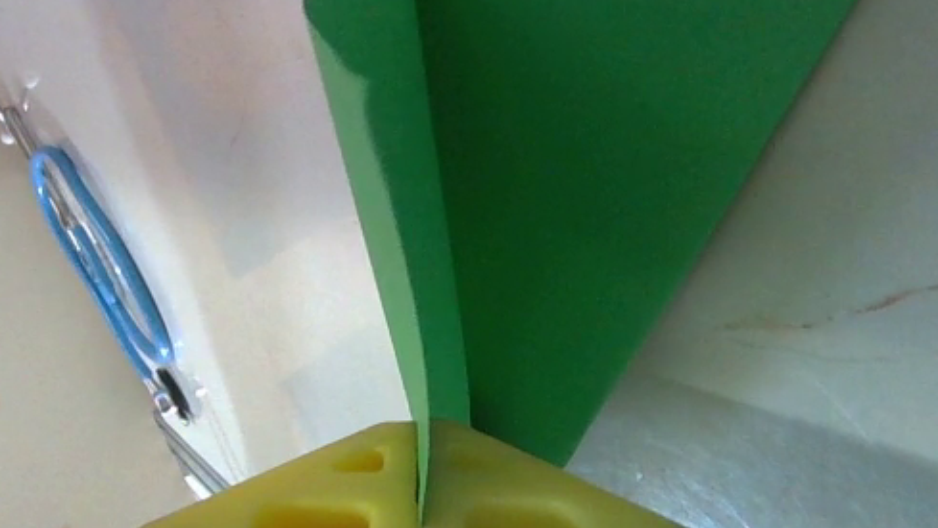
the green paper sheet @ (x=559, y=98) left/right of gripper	right
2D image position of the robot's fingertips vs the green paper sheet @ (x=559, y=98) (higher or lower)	lower
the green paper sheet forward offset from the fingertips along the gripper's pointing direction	3 centimeters
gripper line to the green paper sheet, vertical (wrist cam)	up: 4 centimeters
